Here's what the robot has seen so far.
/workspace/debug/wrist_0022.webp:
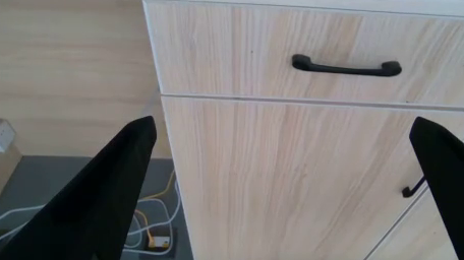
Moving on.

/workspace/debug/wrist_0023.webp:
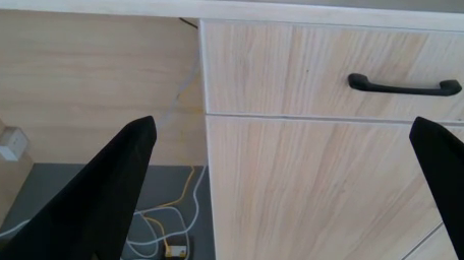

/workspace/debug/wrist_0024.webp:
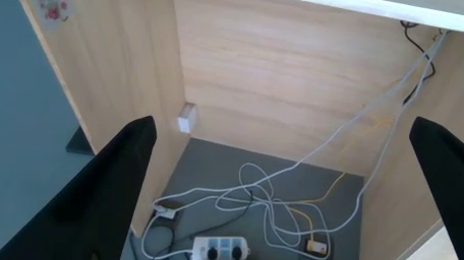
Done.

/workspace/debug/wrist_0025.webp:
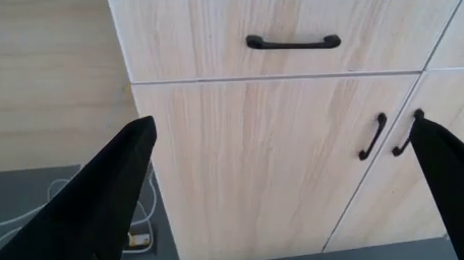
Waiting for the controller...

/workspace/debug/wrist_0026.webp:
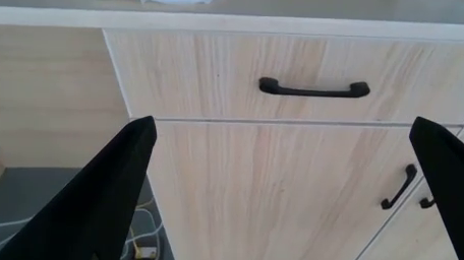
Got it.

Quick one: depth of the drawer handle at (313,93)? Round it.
38 centimetres.

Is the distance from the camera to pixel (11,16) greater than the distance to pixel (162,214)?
No.

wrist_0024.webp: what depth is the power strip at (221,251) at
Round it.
113 centimetres.

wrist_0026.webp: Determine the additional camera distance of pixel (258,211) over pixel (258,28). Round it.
29 centimetres.

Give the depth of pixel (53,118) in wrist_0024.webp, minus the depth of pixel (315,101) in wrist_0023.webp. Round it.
110 centimetres.

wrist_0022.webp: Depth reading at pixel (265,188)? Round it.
61 centimetres.

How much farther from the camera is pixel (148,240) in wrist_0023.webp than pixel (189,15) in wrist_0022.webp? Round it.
80 centimetres.

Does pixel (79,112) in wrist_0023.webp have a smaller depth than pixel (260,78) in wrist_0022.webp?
No.

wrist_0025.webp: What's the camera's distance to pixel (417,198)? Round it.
88 centimetres.

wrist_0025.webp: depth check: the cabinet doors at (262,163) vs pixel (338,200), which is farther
Pixel (338,200).

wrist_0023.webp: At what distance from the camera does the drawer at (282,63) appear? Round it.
36 centimetres.

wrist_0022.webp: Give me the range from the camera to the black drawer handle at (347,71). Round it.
38 centimetres.

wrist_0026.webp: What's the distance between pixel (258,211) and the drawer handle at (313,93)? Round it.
32 centimetres.

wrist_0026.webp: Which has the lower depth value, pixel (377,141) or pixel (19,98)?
Pixel (377,141).

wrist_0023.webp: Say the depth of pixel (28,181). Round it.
131 centimetres.

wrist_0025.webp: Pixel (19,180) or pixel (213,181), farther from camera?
Pixel (19,180).

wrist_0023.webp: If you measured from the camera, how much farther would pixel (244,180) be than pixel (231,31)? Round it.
20 centimetres.

